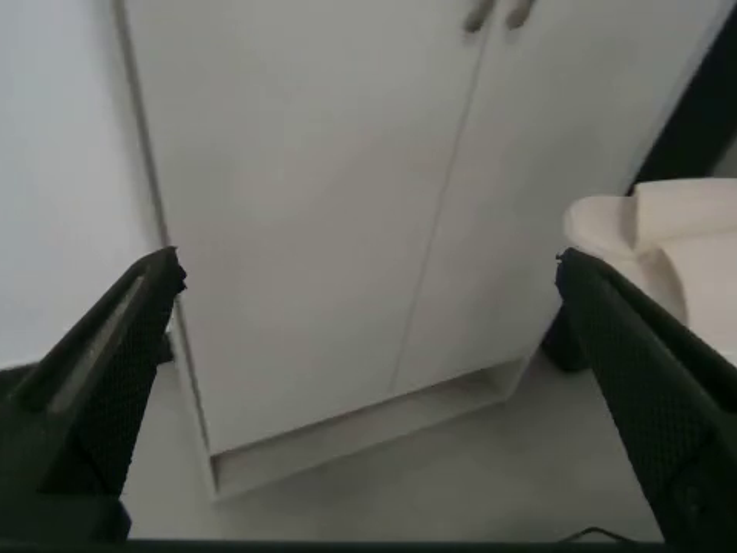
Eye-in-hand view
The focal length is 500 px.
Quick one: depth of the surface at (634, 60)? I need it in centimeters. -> 55.6 cm
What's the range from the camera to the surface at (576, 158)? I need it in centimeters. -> 61.4 cm
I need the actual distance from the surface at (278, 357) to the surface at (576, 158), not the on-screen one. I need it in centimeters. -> 42.5 cm
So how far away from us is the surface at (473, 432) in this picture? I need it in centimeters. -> 90.6 cm
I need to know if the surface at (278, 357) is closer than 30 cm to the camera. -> Nope
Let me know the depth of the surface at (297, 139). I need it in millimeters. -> 398 mm
